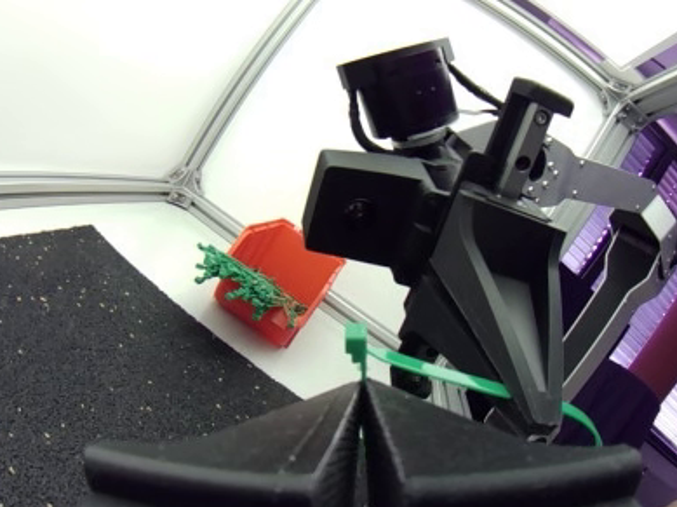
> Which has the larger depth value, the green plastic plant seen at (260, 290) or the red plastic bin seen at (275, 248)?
the red plastic bin
